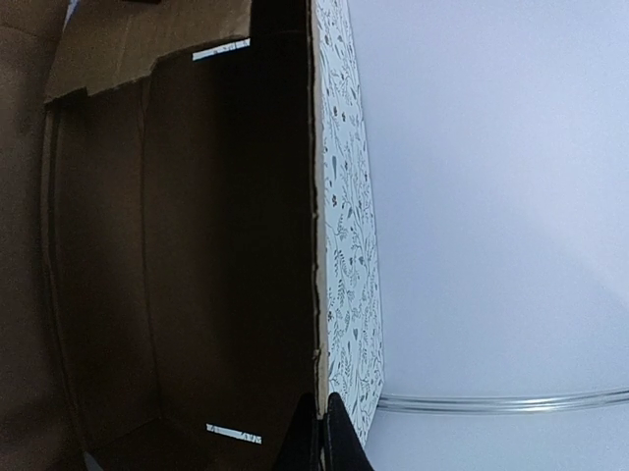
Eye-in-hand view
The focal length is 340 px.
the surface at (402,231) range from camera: 64.3 cm
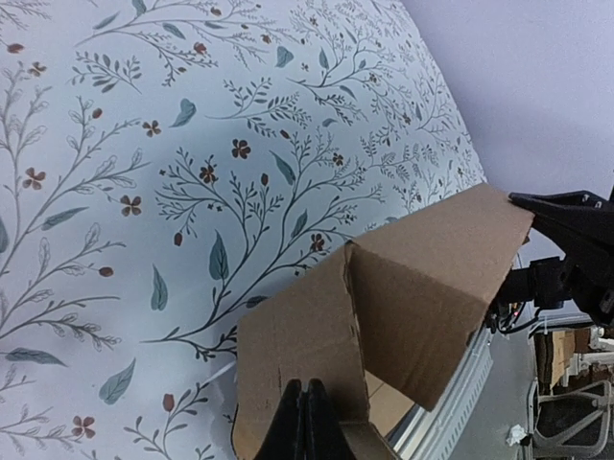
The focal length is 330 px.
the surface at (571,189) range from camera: 52.8 cm
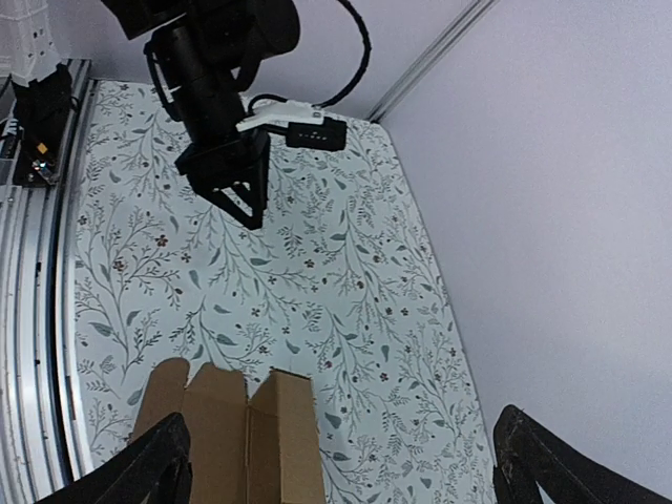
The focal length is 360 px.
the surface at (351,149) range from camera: 81.0 cm
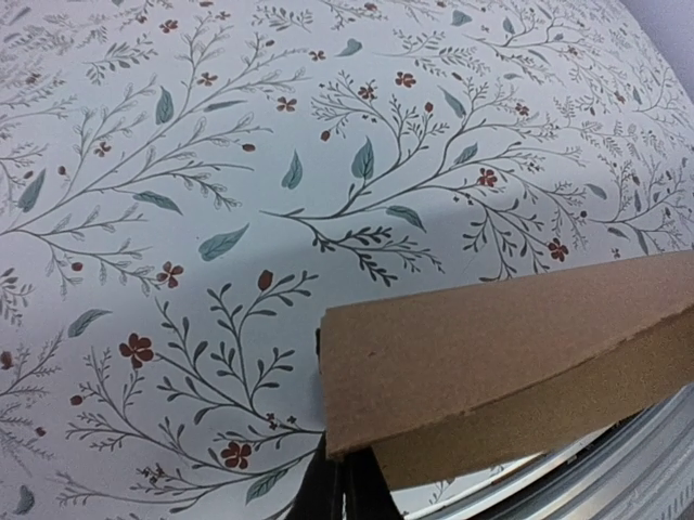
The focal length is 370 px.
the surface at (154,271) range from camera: 18.9 cm
